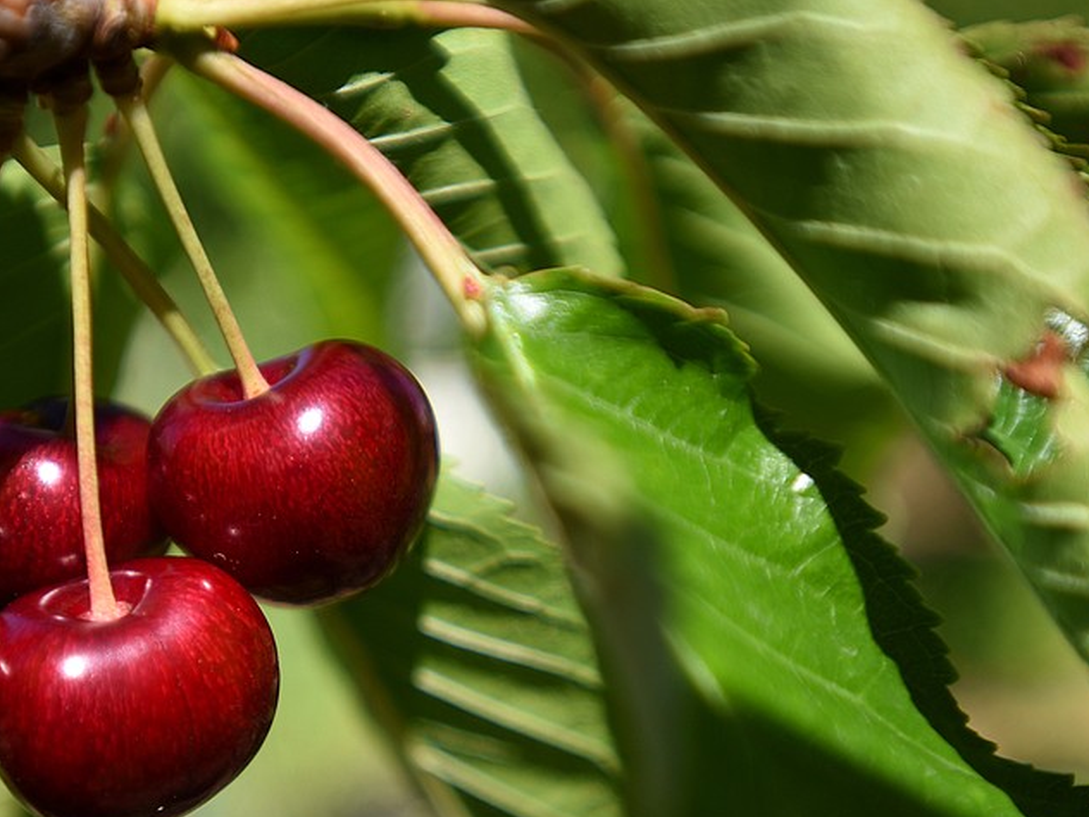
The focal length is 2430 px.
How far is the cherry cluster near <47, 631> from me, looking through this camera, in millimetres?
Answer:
184 mm.
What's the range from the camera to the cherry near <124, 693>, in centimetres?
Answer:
18 cm.
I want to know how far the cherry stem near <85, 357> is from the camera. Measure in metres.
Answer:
0.18 m.
